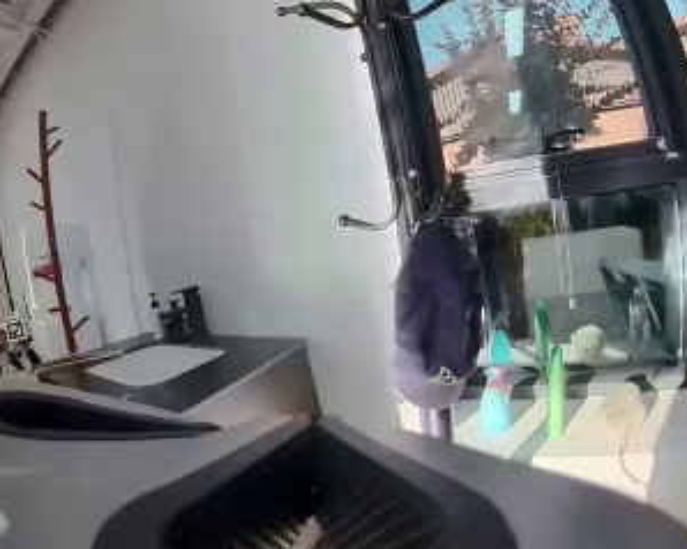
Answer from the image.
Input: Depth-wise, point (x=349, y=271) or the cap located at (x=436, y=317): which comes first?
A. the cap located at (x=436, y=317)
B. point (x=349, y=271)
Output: A
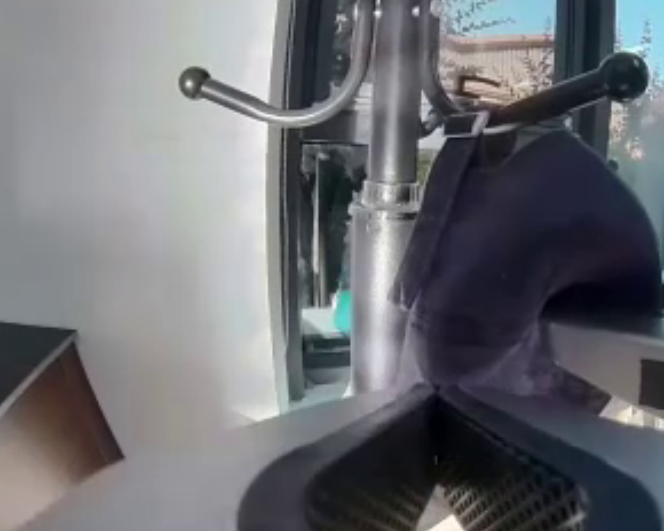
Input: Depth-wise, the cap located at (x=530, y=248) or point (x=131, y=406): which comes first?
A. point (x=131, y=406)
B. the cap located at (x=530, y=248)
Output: B
